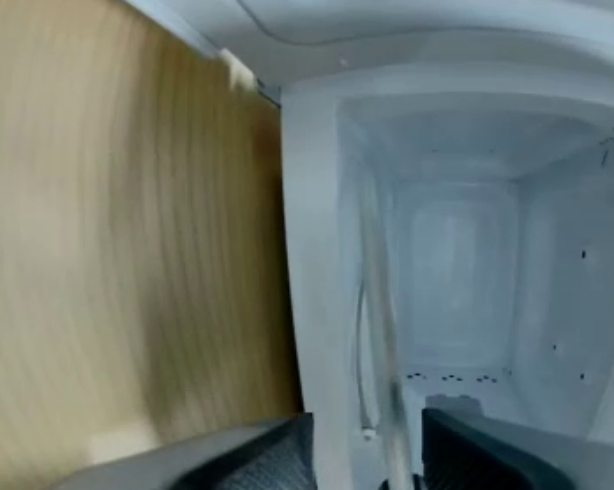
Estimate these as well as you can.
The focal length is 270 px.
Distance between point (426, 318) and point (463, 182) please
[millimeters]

206

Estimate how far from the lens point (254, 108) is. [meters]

0.150

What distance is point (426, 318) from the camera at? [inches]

14.1

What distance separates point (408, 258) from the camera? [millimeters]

367

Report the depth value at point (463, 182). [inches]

12.9

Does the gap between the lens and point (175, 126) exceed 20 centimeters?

no

